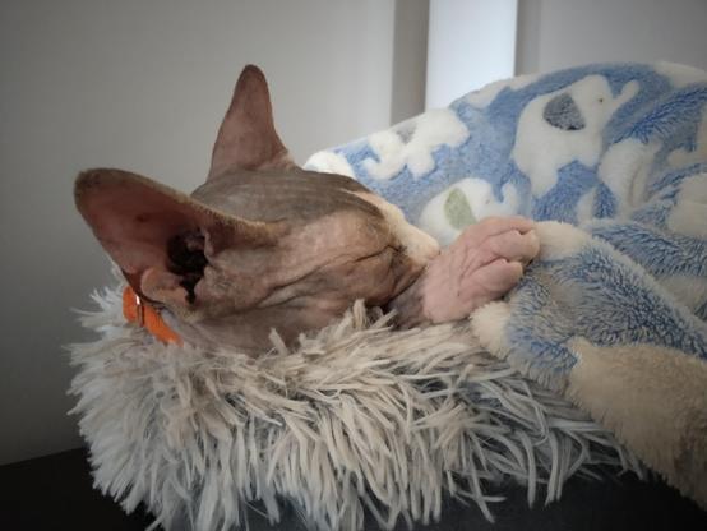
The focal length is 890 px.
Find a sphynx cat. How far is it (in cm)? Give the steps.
Pixel: (286, 241)
Edge pixels: (79, 211), (520, 276)
Size in the image = √((520 − 79)² + (276 − 211)²) = 446 px
Real size ≈ 17.5 cm
Depth = focal length × real size ÷ size in the image = 890 × 17.5 ÷ 446 = 34.9 cm
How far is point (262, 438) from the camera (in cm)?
29.5
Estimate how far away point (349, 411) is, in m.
0.294
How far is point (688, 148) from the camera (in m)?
0.389
